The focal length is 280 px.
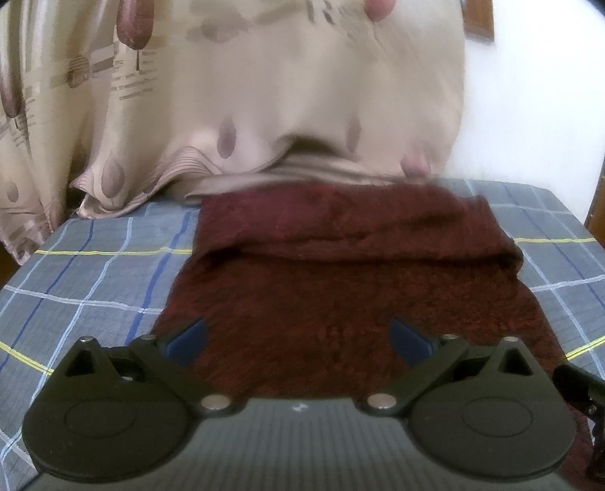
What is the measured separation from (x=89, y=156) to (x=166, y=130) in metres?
0.241

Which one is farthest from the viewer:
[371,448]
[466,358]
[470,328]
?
[470,328]

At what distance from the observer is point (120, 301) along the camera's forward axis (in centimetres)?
28.4

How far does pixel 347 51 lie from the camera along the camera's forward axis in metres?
0.310

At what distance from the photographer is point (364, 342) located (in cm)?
22.3

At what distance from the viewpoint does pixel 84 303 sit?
28.1cm

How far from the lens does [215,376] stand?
0.198 metres

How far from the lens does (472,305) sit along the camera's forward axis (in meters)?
0.246

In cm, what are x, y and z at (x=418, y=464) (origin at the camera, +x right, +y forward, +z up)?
(2.2, 3.7, -4.0)

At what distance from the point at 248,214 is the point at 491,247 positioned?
12.68 inches

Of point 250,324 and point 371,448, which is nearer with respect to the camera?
point 371,448

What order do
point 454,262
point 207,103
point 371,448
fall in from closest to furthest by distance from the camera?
point 371,448 → point 454,262 → point 207,103

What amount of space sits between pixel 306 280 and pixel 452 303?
0.154 m

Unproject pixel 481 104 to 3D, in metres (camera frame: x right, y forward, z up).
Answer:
(0.334, 0.382, 0.272)

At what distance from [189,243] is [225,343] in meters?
0.189

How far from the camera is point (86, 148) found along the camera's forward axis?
1.539ft

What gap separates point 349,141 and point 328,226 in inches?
7.25

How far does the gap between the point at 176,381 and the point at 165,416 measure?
16 millimetres

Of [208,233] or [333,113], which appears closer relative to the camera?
[208,233]

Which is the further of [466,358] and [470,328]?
[470,328]

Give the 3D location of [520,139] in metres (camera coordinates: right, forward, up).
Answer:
(0.445, 0.402, 0.226)

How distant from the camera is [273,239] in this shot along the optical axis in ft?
1.047

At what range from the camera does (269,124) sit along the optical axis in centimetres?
39.7
